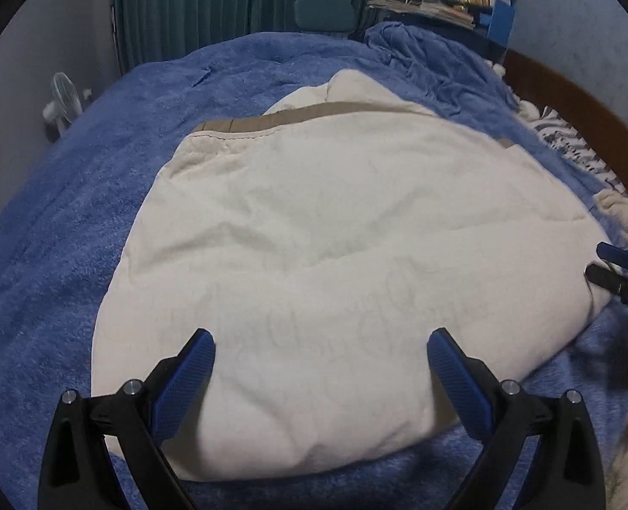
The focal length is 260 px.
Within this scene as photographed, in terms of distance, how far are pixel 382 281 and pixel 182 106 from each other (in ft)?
1.732

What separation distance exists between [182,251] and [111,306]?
5.6 cm

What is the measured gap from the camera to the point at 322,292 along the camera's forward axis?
0.119 m

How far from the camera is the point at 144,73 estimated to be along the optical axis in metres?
0.595

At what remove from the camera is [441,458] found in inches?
4.19

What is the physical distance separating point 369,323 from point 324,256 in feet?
0.141

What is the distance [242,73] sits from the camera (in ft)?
1.813

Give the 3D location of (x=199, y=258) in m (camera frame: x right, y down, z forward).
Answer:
(-0.062, 0.002, 0.134)

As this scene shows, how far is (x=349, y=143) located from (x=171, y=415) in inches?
7.73

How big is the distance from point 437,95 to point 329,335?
33.21 inches

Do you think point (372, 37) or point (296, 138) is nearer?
point (296, 138)

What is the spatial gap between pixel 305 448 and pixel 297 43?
0.979 metres

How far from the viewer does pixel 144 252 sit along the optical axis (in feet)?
0.450

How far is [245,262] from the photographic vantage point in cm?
13.4

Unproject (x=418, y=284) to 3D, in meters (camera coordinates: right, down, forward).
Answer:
(0.049, 0.014, 0.118)

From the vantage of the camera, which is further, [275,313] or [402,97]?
[402,97]

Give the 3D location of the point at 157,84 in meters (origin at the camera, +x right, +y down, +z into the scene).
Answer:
(-0.473, -0.516, 0.564)

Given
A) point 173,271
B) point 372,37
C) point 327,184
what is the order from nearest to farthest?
point 173,271 < point 327,184 < point 372,37

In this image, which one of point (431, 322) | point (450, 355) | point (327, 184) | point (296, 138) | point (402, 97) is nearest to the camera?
point (450, 355)

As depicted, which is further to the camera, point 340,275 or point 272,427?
point 340,275

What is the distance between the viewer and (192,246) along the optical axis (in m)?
0.138

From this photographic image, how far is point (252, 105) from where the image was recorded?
461 millimetres

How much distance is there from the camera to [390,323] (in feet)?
0.352
